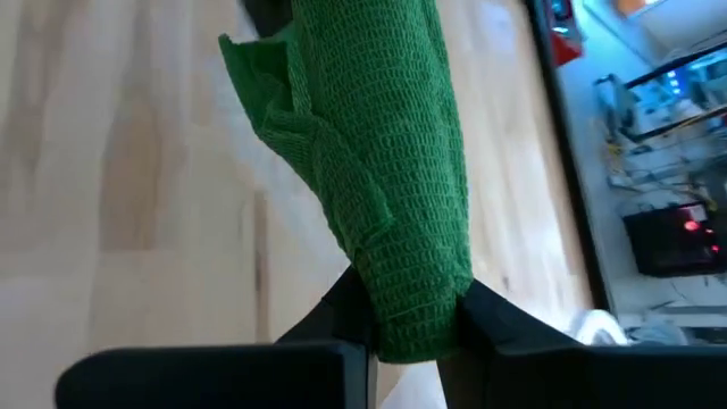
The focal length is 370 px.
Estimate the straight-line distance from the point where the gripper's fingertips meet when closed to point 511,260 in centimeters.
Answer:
36.5

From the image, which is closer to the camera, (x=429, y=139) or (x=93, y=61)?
(x=429, y=139)

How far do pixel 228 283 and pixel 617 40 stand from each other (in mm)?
4789

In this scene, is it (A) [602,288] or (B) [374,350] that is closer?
(B) [374,350]

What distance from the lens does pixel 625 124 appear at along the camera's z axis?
121.33 inches

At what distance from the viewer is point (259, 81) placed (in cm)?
11.5

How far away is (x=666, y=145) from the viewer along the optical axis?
2986mm

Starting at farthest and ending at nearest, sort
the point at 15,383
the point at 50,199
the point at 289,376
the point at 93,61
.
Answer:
the point at 93,61 → the point at 50,199 → the point at 15,383 → the point at 289,376

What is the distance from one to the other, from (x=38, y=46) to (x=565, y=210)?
600 millimetres

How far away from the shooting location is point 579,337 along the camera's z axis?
20.4 centimetres

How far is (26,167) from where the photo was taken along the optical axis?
195mm

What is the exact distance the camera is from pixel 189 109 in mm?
254

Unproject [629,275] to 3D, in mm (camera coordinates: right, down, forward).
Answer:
(1901, 506, 2661)

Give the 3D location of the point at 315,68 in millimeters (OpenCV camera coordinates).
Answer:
(-14, -35, 92)

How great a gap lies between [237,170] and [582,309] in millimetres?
488

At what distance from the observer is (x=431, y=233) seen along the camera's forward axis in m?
0.08

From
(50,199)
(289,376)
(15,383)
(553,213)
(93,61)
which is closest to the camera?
(289,376)

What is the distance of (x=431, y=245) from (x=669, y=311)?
11.056ft

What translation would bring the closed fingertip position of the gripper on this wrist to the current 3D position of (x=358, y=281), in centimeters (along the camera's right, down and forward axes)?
(-1.3, -0.1, -2.5)

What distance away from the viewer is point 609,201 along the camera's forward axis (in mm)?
2782

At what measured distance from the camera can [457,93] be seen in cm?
45.4

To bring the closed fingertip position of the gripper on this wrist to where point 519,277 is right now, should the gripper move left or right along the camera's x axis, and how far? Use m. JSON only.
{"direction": "right", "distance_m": 0.168}

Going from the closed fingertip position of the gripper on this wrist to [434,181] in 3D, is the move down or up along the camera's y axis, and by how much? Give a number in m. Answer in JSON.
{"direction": "up", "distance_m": 0.024}

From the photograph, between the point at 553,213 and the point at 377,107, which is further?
the point at 553,213

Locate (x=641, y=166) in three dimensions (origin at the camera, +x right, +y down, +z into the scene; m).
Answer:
(2.307, -0.339, 3.093)

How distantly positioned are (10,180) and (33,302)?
6.5cm
